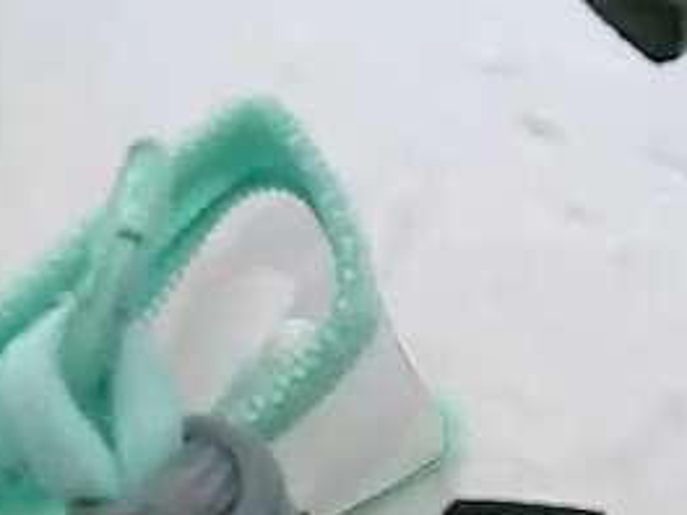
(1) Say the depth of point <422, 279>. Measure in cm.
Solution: 34.6
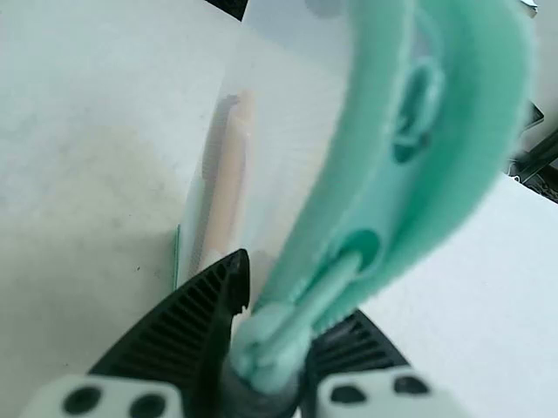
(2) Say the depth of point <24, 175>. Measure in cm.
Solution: 23.5
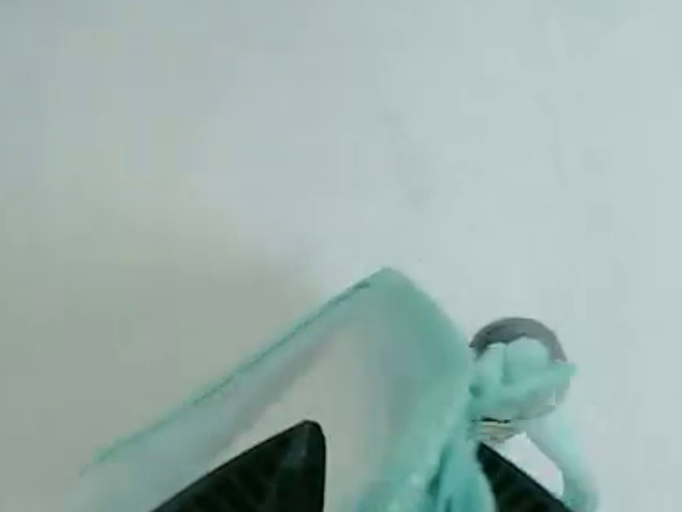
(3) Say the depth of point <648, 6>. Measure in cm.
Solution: 37.7
